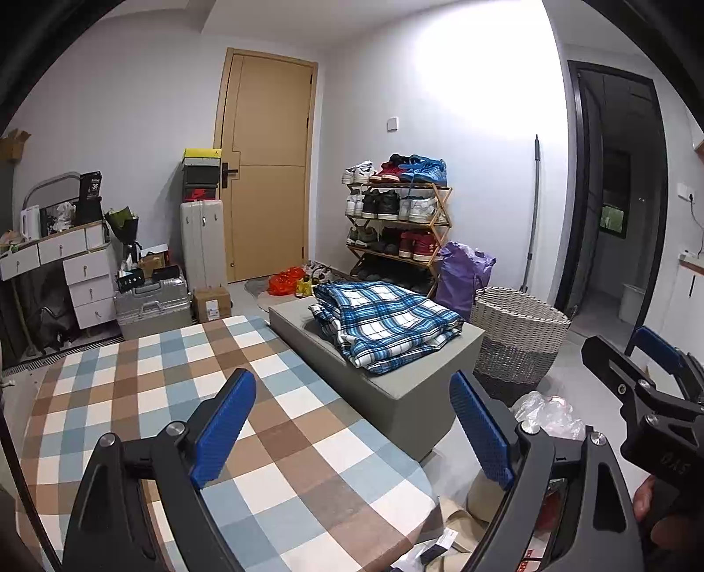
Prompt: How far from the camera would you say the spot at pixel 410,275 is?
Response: ~59 inches

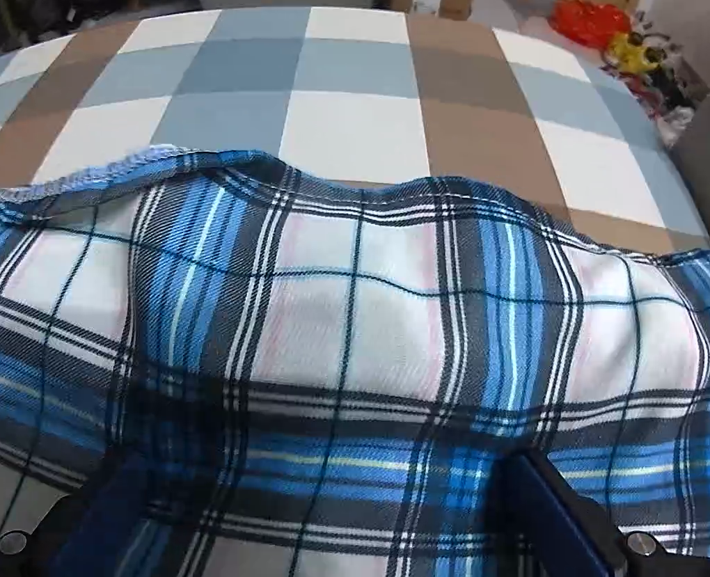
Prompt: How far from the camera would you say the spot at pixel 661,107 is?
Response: ~33 inches

